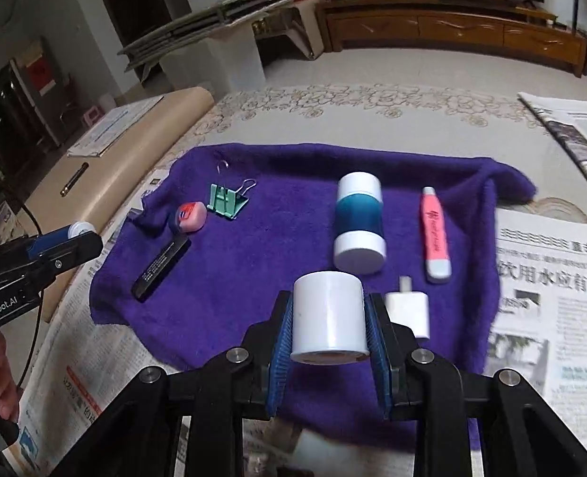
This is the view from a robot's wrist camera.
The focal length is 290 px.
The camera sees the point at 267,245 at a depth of 25.2 cm.
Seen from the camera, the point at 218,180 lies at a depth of 32.9 cm.
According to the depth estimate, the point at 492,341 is 15.1 cm from the camera.
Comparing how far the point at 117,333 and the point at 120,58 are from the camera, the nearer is the point at 117,333.
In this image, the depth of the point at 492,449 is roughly 4.3 cm.
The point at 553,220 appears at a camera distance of 18.1 cm.
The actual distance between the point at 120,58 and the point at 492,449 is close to 401.1 cm.
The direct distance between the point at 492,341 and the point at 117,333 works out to 32.5 cm.
